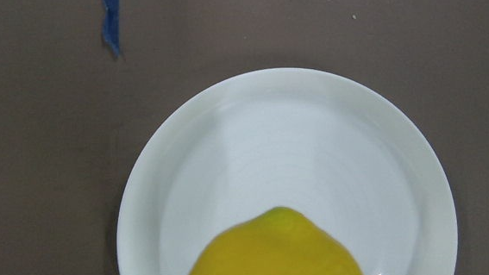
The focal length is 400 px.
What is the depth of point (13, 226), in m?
0.222
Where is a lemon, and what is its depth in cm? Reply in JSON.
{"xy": [277, 261], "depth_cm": 16.5}
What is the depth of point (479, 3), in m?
0.253
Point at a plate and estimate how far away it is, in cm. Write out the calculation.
Location: (286, 145)
Edges: (125, 188), (449, 188)
Size in pixels = 449 - 125 = 324 px
Physical size ~ 17.7 cm
Distance from the camera = focal length * physical size / size in pixels = 400 * 17.7 / 324 = 21.9 cm
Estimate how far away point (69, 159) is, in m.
0.227
